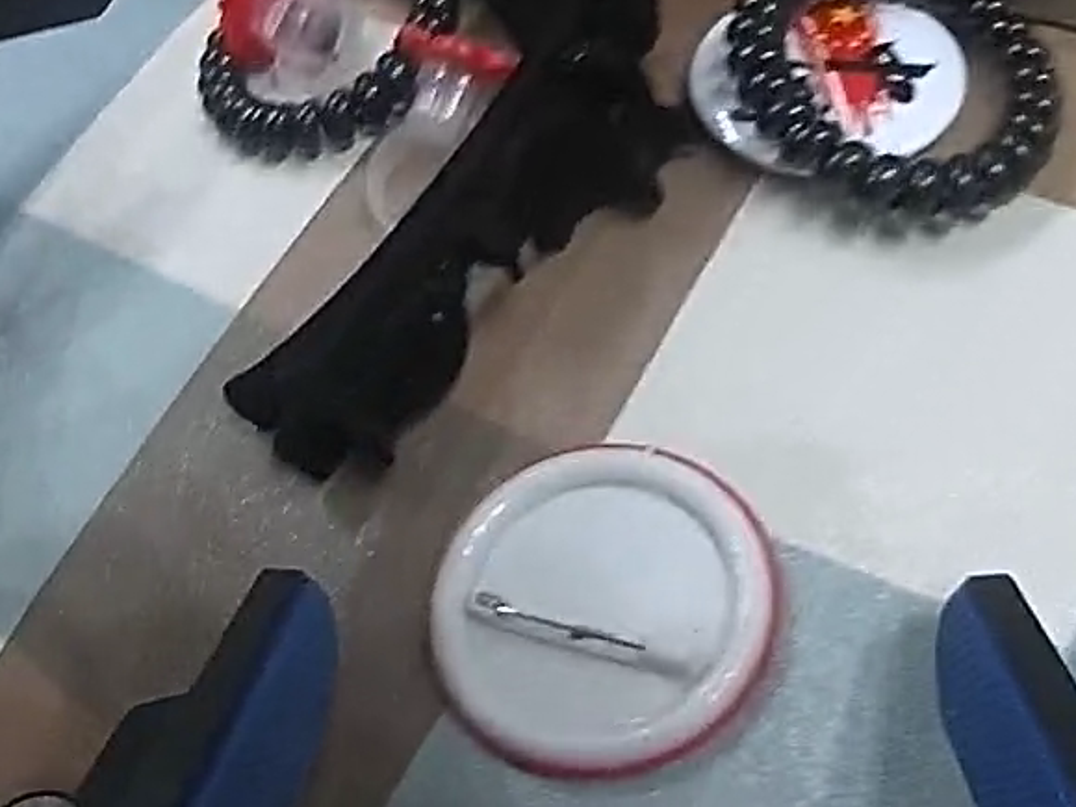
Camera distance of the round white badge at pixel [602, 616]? 5.2 inches.
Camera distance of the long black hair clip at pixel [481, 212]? 6.0 inches.
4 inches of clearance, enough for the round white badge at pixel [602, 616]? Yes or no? yes
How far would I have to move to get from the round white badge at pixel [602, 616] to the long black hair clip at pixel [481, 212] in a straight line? The distance is about 2.2 inches.
